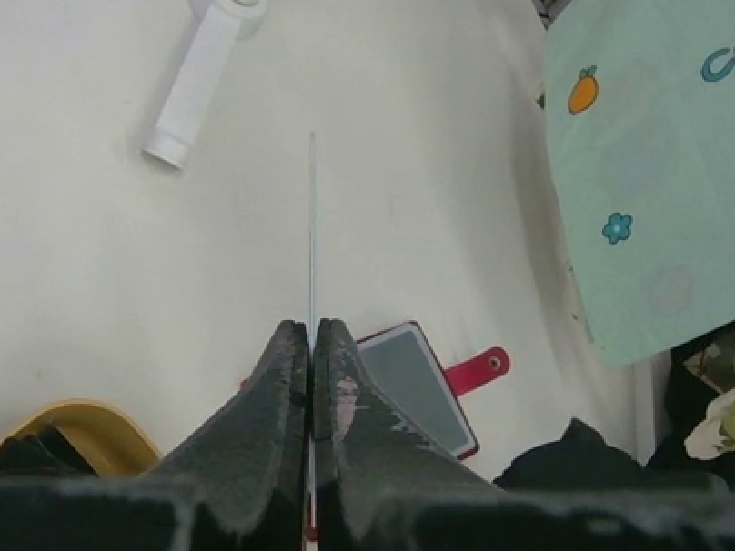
### Pixel (493, 371): how much farther than pixel (390, 459)? Answer in inches.
19.8 inches.

### Report the point-to-point distance between pixel (390, 459) and pixel (60, 230). Answer in inches.
16.5 inches.

### Estimate how far from the lens pixel (663, 270) is. Answer in inches.
22.0 inches.

### How far off is pixel (290, 124) from whoever took this picture? Answer in inches.
23.8 inches.

